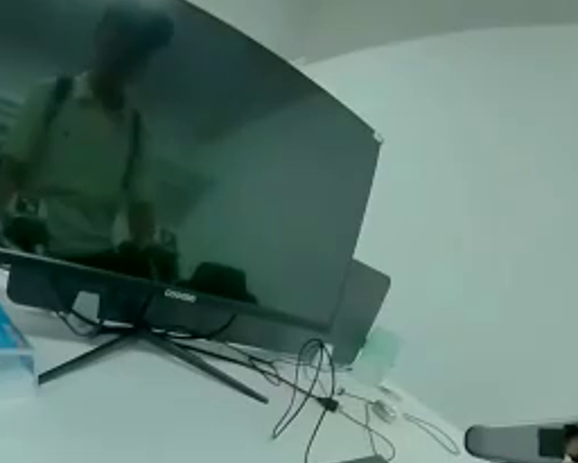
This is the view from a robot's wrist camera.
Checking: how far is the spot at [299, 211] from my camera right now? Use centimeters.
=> Approx. 52.6 cm.
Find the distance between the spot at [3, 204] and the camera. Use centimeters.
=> Approx. 25.4 cm.
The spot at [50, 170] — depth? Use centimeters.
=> Approx. 28.8 cm.
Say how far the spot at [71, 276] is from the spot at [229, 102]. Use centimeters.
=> Approx. 28.5 cm.
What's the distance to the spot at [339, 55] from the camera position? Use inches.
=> Approx. 106.0 in.
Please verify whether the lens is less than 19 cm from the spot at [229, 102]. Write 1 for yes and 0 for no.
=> 0
